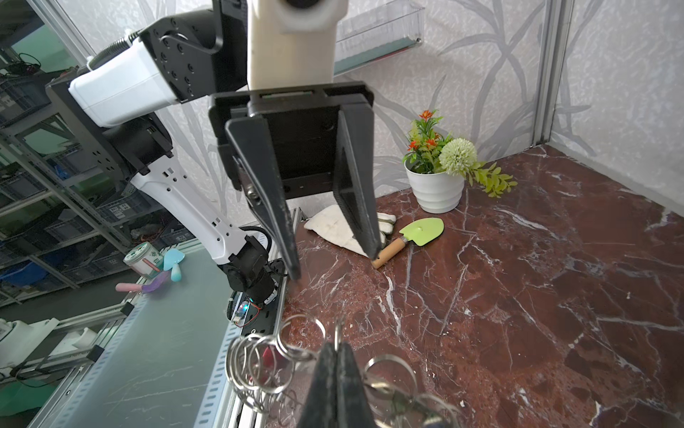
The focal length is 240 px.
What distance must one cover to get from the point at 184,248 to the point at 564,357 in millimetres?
1015

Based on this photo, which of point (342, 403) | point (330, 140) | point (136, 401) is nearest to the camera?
point (342, 403)

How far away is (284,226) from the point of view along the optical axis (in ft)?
0.372

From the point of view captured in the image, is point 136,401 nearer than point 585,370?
No

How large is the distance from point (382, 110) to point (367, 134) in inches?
22.52

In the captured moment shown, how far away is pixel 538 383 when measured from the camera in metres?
0.299

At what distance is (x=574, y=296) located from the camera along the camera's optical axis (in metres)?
0.354

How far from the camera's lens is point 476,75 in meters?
0.603

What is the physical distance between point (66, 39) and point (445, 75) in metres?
0.880

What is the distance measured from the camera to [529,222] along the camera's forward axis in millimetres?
470

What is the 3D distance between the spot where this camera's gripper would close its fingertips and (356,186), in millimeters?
75

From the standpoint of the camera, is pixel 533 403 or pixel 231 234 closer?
pixel 533 403

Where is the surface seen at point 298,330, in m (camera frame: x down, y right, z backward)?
(0.209, -0.069, -0.472)

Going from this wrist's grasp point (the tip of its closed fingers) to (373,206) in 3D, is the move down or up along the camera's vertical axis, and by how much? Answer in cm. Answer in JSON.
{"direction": "up", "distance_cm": 5.5}

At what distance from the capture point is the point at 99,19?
0.538 meters

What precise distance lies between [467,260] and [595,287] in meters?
0.168

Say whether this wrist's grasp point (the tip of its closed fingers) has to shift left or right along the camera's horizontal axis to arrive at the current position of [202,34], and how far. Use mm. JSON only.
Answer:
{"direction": "left", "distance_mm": 108}

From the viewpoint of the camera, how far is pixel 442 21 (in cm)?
54.4

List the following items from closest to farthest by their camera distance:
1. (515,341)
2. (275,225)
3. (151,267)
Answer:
(275,225) → (515,341) → (151,267)

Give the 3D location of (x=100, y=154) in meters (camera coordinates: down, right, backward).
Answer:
(-0.077, -0.313, -0.324)

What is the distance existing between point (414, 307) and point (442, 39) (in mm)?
566

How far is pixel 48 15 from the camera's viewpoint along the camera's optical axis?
0.511 m

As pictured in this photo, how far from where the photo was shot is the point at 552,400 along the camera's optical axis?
0.933 feet

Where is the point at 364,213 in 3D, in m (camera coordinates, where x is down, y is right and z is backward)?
(-0.001, 0.016, -0.124)

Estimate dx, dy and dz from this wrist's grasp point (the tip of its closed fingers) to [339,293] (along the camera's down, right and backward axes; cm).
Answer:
(10.1, 1.4, -40.6)

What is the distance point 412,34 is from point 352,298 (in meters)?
0.498
